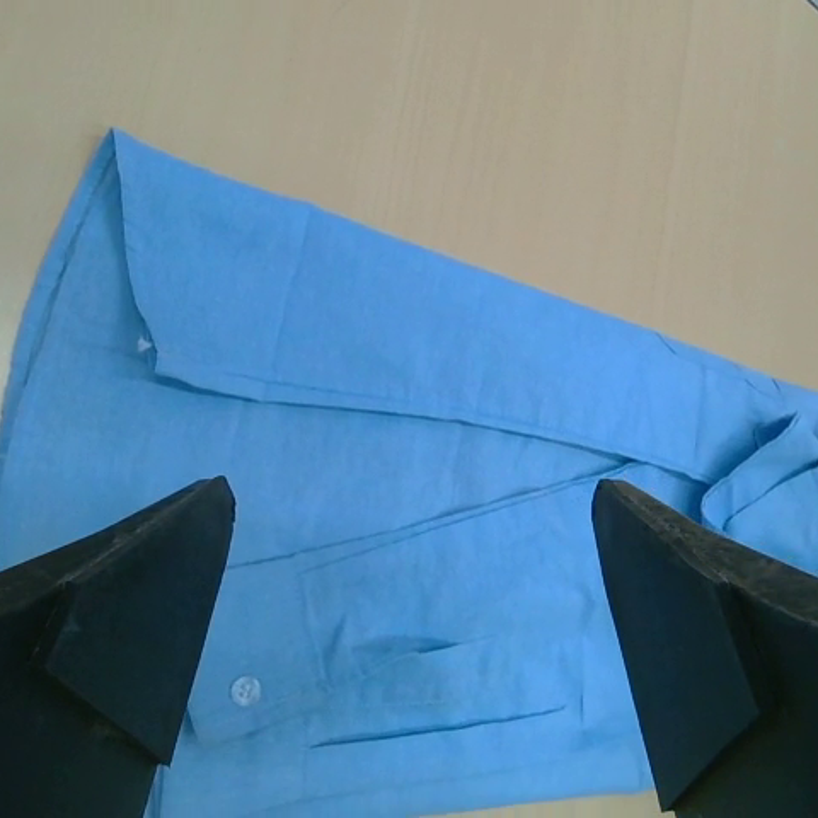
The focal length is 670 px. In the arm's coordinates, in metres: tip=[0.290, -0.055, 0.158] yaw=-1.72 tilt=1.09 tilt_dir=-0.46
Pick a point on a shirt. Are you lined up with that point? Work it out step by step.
Shirt: at (401, 392)
Where the gripper would land if it went straight down: (246, 493)
Offset right in the image ~ 0.070 m
Offset up in the image ~ 0.046 m
Image right, in the arm's axes = (cos(yaw), sin(yaw)) = (cos(-1.72), sin(-1.72)) = (-0.149, -0.989)
Image up, in the arm's axes = (-sin(yaw), cos(yaw)) = (0.989, -0.149)
Move = offset right * image right + offset up * image up = 0.070 * (-0.149, -0.989) + 0.046 * (0.989, -0.149) = (0.035, -0.076) m
Target = tip + move = (0.290, -0.055) + (0.035, -0.076) = (0.325, -0.131) m
Distance to move = sqrt(0.035**2 + (-0.076)**2) = 0.084 m
Lined up (within 0.02 m)? 0.084 >= 0.02, so no
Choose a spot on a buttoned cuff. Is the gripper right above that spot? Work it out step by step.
Buttoned cuff: at (247, 691)
Where the gripper would land if it went straight down: (246, 493)
Offset right in the image ~ 0.001 m
Offset up in the image ~ -0.078 m
Image right, in the arm's axes = (cos(yaw), sin(yaw)) = (cos(-1.72), sin(-1.72)) = (-0.149, -0.989)
Image up, in the arm's axes = (-sin(yaw), cos(yaw)) = (0.989, -0.149)
Move = offset right * image right + offset up * image up = 0.001 * (-0.149, -0.989) + (-0.078) * (0.989, -0.149) = (-0.077, 0.011) m
Target = tip + move = (0.290, -0.055) + (-0.077, 0.011) = (0.213, -0.044) m
Distance to move = sqrt((-0.077)**2 + 0.011**2) = 0.078 m
Lined up (within 0.02 m)? 0.078 >= 0.02, so no
